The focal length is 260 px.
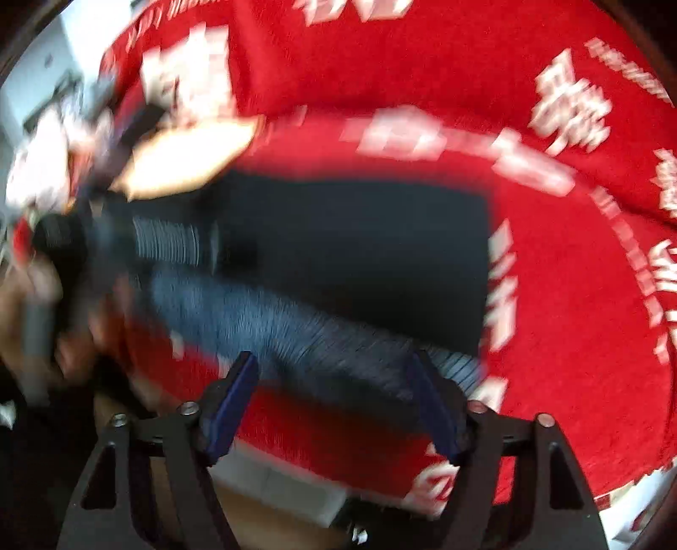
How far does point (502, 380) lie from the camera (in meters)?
0.166

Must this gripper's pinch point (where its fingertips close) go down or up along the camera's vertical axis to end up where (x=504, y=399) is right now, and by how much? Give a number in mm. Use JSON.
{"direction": "down", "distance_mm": 53}

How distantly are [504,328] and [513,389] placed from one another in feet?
0.173

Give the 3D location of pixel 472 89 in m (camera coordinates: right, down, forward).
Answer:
(0.235, -0.332, 0.290)

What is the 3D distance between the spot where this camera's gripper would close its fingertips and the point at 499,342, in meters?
0.146

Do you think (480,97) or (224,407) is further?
(480,97)

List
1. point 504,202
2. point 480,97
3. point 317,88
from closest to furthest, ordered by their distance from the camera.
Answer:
point 504,202 < point 480,97 < point 317,88

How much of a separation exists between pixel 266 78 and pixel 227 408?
573 millimetres

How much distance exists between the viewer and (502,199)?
0.239 meters

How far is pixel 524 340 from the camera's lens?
0.174m

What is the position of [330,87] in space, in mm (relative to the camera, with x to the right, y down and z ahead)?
(-5, -379, 384)

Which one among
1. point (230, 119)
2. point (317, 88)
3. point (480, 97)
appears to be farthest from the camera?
point (230, 119)

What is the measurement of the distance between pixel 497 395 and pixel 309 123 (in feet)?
1.610

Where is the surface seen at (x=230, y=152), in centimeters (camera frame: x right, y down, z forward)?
(-19.3, -25.4, 41.3)

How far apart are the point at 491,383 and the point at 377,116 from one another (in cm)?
44.9

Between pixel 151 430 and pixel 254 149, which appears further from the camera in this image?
pixel 254 149

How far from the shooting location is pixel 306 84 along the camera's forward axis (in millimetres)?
388

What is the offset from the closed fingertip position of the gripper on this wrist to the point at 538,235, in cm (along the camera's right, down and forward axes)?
(22.1, -9.2, 8.1)

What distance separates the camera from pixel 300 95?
1.359 feet

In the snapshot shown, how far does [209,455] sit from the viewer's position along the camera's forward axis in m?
0.060

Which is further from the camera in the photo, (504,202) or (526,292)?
(504,202)

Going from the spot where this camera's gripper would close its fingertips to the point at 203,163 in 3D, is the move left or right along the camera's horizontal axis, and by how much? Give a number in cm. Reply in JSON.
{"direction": "left", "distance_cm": 24.9}

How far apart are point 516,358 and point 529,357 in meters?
0.014

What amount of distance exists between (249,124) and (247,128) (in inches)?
0.98

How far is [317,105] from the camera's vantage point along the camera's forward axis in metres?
0.430

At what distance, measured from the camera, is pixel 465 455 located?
0.194ft

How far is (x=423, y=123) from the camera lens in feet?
1.145
